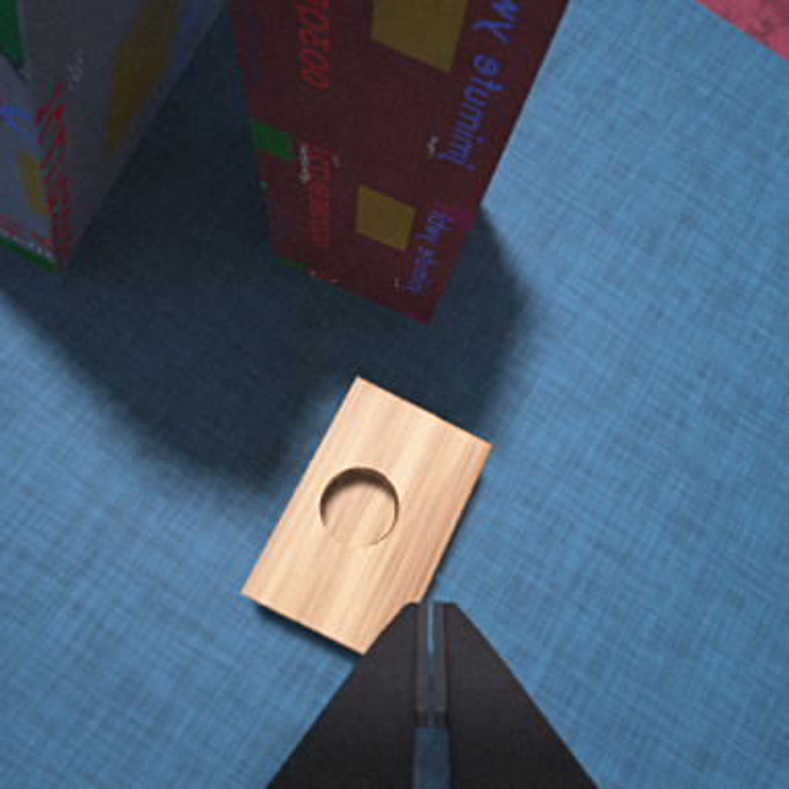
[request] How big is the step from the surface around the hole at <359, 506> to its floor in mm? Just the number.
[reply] 13
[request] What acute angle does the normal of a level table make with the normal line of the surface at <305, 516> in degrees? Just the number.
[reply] 0
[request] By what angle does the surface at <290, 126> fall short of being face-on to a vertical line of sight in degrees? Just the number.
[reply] 90
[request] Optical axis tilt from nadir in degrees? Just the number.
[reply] 14
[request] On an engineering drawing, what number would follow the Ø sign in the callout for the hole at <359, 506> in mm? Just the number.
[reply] 22
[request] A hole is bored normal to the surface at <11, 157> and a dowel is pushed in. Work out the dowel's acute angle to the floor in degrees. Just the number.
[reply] 0
